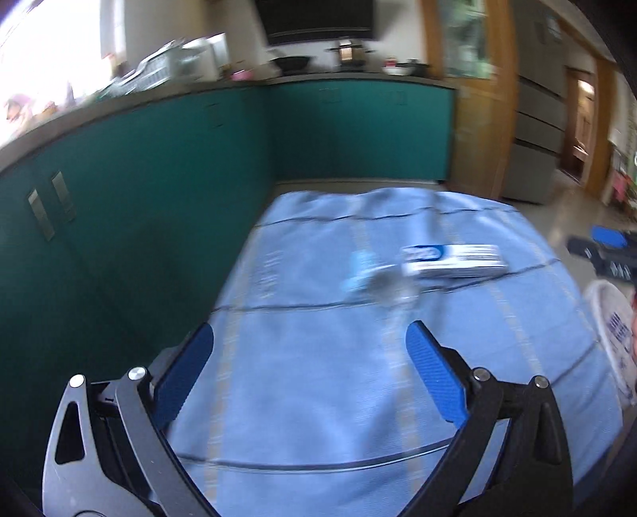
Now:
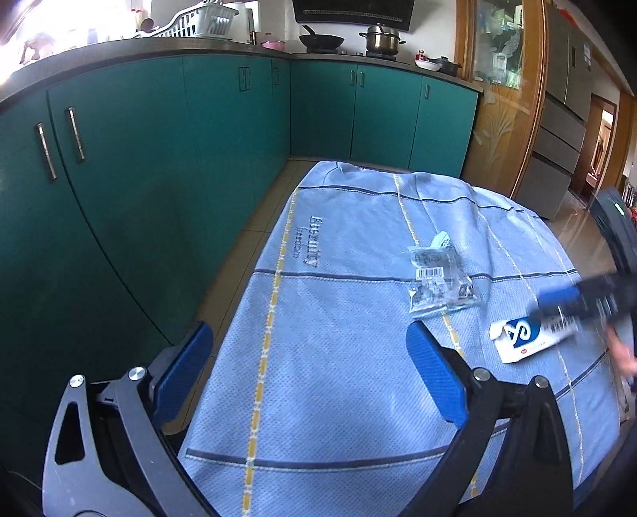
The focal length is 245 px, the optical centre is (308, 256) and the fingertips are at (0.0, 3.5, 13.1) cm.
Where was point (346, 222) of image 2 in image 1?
[301, 253]
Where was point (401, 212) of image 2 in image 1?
[356, 235]
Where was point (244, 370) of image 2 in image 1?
[208, 391]
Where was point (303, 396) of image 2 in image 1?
[259, 410]
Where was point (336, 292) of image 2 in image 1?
[288, 321]
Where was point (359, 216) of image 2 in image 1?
[315, 246]
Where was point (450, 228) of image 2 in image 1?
[407, 243]
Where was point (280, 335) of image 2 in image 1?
[237, 362]
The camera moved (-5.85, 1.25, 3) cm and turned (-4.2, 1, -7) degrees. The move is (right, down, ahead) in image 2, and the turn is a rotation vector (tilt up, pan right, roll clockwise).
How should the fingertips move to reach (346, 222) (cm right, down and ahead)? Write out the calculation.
In image 1: (301, 253)
Lens distortion: small
With the camera's turn undone = (301, 253) rotated by (4.2, -1, 7) degrees = (298, 234)
Disparity in x = 298 - 346 = -48 px
Pixels from centre = 298 - 308 = -10 px
Depth = (focal length × move right - pixels from centre × move ahead) / disparity = (245 × (-5.85) - (-10) × 3) / (-48) = (-1433.25 - (-30)) / (-48) = -1403.25 / (-48) = 29.2 cm
Right of the camera = (x - centre x) × depth / focal length = (346 - 308) × 29.2 / 245 = 4.5 cm
Down from the camera = (y - centre y) × depth / focal length = (222 - 256) × 29.2 / 245 = -4.1 cm
Offset = (right, down, depth) - fingertips = (4.5, -4.1, 29.2) - (0.0, 3.5, 13.1) = (4.5, -7.6, 16.1) cm
Between the fingers? no
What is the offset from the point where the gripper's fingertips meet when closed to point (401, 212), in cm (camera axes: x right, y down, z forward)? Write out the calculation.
In image 1: (356, 235)
Lens distortion: too large to triangulate
Depth ≈ 32.2 cm
Right of the camera ≈ 13.0 cm
Down from the camera ≈ -6.0 cm
Offset = (right, down, depth) - fingertips = (13.0, -6.0, 32.2) - (0.0, 3.5, 13.1) = (13.0, -9.5, 19.1) cm
Between the fingers? no
